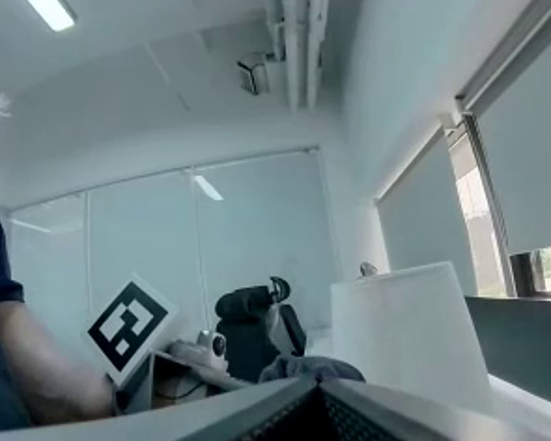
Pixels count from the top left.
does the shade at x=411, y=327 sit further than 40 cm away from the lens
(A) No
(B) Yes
A

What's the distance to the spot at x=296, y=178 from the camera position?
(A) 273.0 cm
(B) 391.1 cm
A

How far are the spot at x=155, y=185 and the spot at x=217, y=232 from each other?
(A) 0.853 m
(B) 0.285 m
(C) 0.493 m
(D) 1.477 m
A

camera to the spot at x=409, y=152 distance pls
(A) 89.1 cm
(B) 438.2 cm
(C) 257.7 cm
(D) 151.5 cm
D

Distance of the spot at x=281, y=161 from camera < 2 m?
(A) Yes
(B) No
B

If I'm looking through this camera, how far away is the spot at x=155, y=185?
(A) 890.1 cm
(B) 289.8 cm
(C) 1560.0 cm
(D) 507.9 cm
B

